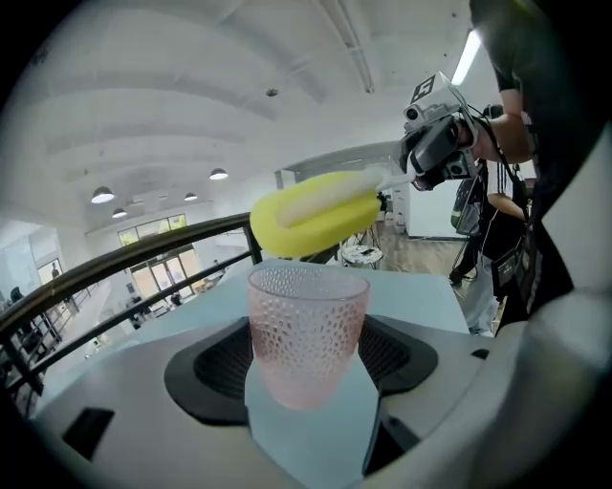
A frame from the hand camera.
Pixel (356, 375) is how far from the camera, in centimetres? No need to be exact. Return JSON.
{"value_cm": 18}
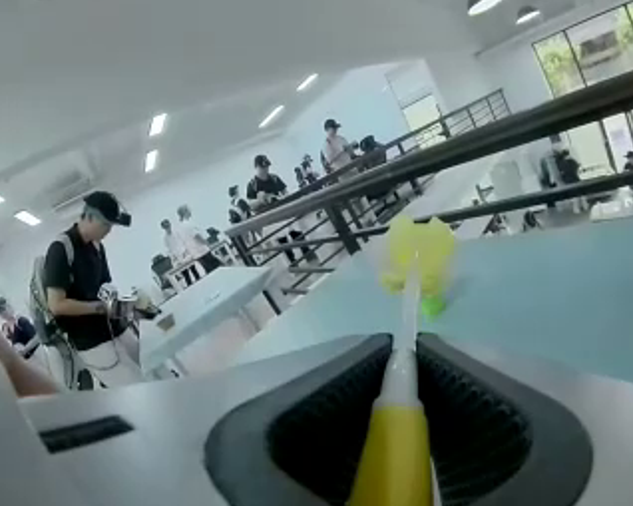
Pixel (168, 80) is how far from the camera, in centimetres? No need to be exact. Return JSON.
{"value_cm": 282}
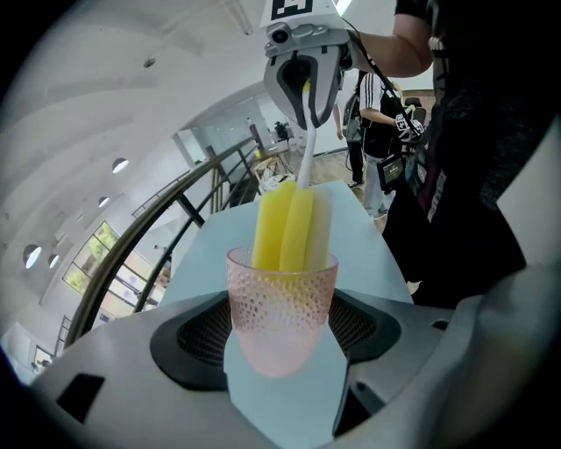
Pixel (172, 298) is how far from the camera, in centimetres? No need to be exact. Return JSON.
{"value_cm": 40}
